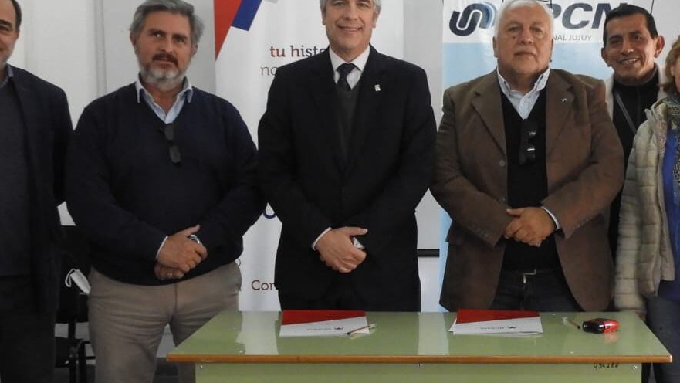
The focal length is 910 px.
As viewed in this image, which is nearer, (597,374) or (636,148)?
(597,374)

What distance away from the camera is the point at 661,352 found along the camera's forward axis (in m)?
2.15

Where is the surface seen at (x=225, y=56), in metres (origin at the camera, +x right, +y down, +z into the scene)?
(-0.60, -0.71, 4.88)

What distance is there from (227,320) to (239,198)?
0.39 metres

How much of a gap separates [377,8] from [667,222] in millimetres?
1063

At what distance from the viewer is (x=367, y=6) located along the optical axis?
2.68 m

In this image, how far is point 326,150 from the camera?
8.85ft

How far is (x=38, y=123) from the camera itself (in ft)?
9.39

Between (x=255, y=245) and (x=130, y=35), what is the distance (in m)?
2.20

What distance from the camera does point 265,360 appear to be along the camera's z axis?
2256mm

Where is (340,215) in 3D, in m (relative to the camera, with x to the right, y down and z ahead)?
(0.00, 0.07, 2.68)

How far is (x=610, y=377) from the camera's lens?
2.20 metres

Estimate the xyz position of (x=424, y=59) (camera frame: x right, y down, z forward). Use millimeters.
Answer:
(474, -741, 5106)

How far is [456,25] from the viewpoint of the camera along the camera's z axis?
189 inches

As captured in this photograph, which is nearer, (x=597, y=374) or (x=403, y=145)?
(x=597, y=374)

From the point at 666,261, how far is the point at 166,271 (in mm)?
1472

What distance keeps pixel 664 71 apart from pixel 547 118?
1.21 feet

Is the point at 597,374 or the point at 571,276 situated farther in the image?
the point at 571,276

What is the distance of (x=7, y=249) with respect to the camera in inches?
109

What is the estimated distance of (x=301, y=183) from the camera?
9.01ft

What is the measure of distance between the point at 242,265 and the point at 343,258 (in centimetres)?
237
